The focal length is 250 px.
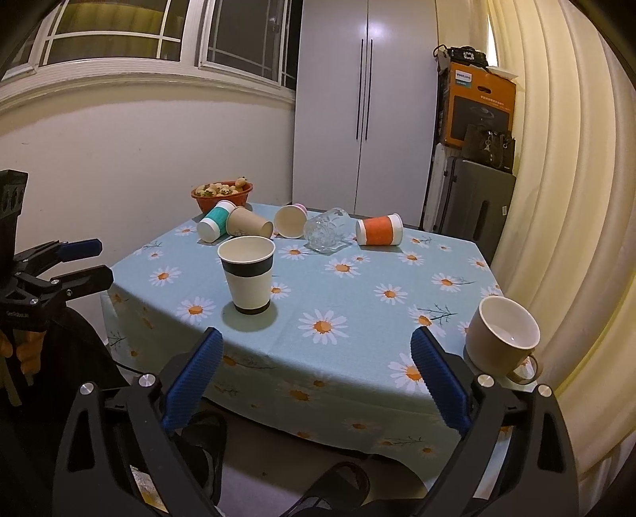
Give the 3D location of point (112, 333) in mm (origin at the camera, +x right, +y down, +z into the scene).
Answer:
(-443, 150, 382)

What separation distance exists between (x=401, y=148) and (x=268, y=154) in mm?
893

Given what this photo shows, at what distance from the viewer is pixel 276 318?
0.32 meters

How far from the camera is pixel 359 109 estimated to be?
1408 millimetres

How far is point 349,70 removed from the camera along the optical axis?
1.28 meters

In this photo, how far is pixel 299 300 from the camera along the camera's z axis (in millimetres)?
357

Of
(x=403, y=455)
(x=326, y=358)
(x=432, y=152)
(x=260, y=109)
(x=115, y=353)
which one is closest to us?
(x=326, y=358)

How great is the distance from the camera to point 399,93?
1263mm

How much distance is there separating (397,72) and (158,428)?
1848 mm

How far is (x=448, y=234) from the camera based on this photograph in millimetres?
1173

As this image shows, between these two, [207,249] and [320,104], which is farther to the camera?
[320,104]

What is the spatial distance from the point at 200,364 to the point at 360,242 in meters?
0.47

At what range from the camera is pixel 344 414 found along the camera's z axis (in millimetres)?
277

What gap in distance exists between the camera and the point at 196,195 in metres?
0.58

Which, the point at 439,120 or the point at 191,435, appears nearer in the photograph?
the point at 191,435

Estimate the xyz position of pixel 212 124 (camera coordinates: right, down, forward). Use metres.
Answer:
(-0.461, -0.628, 0.899)

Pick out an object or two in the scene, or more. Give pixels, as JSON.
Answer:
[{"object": "black band", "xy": [249, 274]}, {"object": "beige mug", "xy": [501, 337]}]

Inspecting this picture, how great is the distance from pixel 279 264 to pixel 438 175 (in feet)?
4.45
